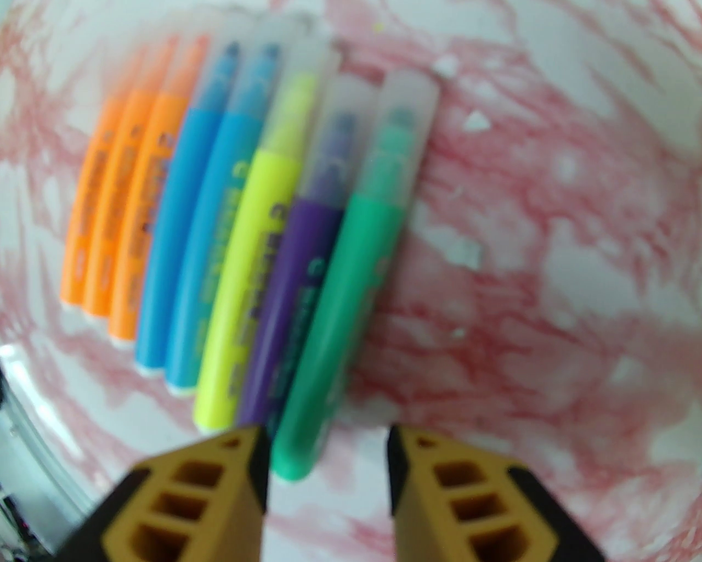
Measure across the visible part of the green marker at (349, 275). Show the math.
Actual size ≈ 1.5 cm
Endpoints: (327, 269), (382, 285)
Size in pixels = √((382 − 327)² + (285 − 269)²) = 57 px
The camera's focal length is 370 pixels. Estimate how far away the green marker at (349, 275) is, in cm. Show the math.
Depth = focal length × actual size / size in pixels = 370 × 1.5 / 57 = 9.7 cm
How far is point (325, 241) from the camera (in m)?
0.097
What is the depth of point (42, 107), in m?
0.153
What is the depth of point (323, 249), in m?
0.098
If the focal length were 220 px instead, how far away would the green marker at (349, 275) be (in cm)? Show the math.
Depth = focal length × actual size / size in pixels = 220 × 1.5 / 57 = 5.8 cm
